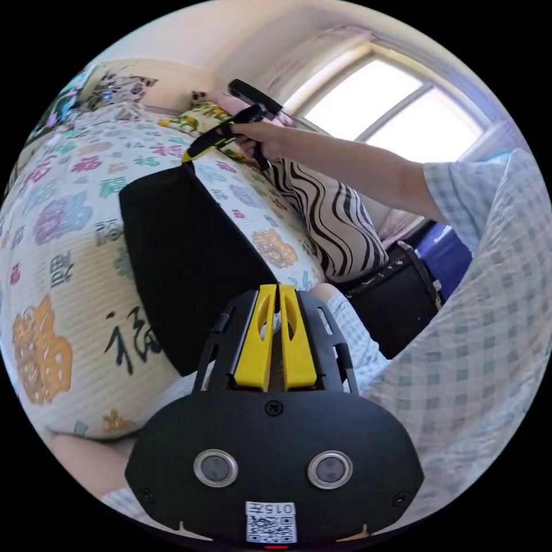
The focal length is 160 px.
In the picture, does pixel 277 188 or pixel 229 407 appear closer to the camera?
pixel 229 407

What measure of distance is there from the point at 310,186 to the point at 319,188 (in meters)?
0.057

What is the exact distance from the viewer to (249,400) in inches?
1.90

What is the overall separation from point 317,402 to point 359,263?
842 mm

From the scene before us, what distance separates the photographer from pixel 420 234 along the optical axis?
0.795 m

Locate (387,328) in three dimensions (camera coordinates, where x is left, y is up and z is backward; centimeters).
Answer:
(-54.0, -23.2, -68.0)

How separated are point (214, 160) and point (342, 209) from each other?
0.818 m

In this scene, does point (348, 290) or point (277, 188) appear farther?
point (277, 188)

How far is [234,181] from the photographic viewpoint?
0.767 metres

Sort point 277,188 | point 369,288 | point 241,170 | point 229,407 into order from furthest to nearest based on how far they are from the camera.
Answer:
point 277,188, point 241,170, point 369,288, point 229,407

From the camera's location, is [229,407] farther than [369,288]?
No

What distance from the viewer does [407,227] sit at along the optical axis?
84.3 cm

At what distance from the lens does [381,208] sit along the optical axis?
3.509 feet

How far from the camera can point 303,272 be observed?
2.240 ft

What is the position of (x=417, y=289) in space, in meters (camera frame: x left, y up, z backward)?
(-0.633, -0.035, -0.578)

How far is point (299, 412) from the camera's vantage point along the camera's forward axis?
0.045 meters

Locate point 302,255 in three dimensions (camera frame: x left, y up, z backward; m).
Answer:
(-0.116, 0.126, -0.767)

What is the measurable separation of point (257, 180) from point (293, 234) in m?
0.537

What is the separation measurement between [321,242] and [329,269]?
14.9 cm

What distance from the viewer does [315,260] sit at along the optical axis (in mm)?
840

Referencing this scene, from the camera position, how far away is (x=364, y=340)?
0.413 meters

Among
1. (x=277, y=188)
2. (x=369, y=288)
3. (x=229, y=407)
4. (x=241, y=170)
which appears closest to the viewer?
(x=229, y=407)

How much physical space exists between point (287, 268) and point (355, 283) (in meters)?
0.427
